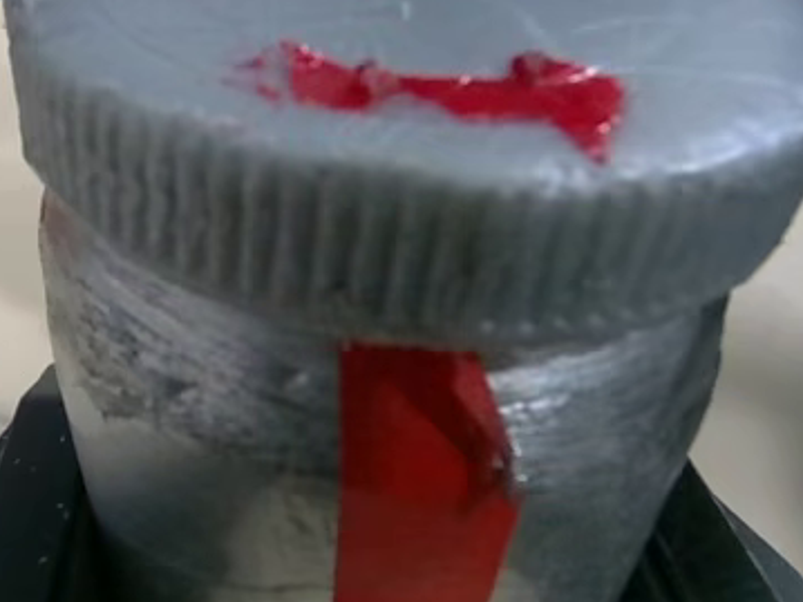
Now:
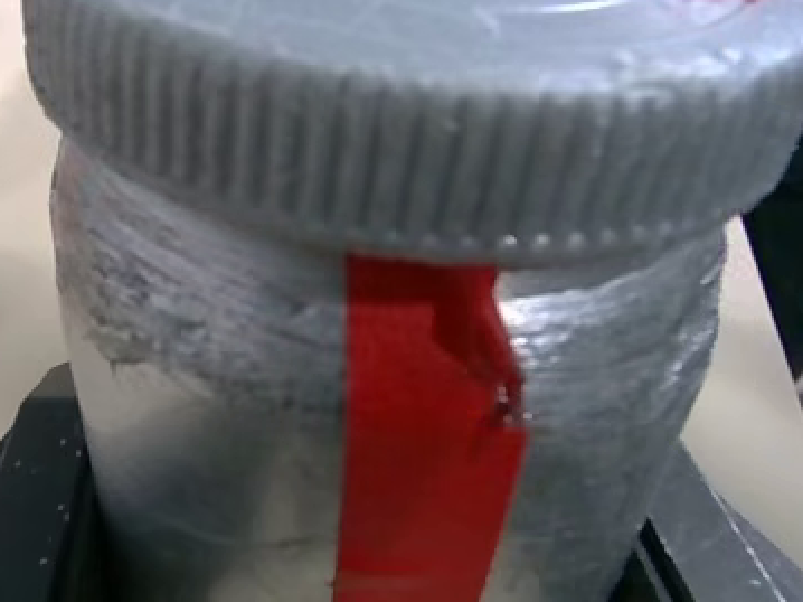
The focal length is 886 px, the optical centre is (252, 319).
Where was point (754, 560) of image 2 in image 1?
on the gripper
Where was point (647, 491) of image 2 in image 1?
on the gripper
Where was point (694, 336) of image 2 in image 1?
on the gripper
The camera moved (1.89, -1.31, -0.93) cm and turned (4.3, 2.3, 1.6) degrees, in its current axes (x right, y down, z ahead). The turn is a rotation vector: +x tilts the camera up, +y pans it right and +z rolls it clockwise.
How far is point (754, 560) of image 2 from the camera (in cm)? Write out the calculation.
Match in image 1: it moves with the camera, so can't triangulate
Estimated depth ≈ 6.3 cm
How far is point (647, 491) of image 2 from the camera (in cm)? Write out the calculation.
Match in image 1: it moves with the camera, so can't triangulate
Estimated depth ≈ 6.0 cm
